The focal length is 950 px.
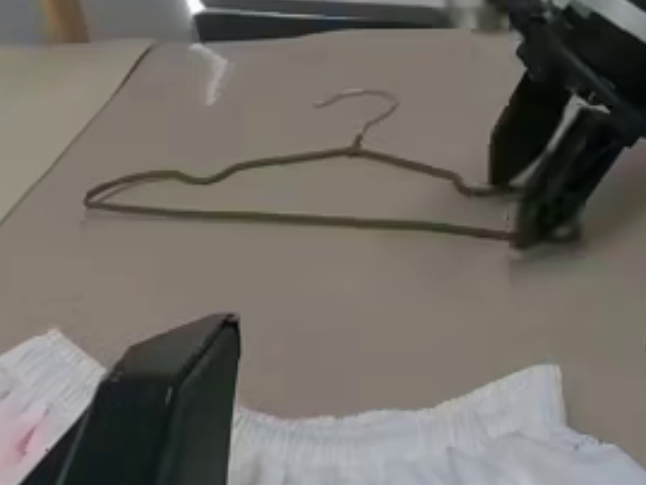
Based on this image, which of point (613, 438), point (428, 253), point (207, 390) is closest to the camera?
point (207, 390)

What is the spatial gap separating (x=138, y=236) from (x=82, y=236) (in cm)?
3.4

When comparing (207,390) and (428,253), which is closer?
(207,390)

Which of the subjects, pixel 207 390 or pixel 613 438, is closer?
pixel 207 390

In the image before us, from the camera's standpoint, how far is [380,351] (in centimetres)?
40.9

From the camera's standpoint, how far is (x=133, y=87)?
2.375 feet

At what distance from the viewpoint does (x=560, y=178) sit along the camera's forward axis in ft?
1.40

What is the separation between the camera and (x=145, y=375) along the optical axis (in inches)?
3.15

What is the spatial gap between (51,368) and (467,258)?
7.84 inches

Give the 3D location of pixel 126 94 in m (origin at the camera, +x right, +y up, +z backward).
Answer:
(-0.145, 0.108, -0.712)

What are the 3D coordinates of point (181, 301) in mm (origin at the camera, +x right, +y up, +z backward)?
(-69, -29, -465)

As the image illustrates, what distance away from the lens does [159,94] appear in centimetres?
70.3

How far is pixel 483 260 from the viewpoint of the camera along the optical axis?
456 millimetres

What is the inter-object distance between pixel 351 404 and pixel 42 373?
0.13 meters

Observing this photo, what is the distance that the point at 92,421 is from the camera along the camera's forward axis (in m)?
0.07

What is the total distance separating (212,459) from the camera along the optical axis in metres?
0.09

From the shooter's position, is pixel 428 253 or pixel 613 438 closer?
pixel 613 438

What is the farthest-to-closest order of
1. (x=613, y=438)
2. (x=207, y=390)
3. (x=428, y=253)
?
(x=428, y=253) > (x=613, y=438) > (x=207, y=390)

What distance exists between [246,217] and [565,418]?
25.0cm

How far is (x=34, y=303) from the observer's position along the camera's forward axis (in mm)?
481

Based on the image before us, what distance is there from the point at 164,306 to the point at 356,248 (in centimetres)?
10.0

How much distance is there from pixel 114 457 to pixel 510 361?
336 mm

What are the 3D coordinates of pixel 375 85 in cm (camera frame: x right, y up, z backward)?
(3.6, 10.7, -65.9)
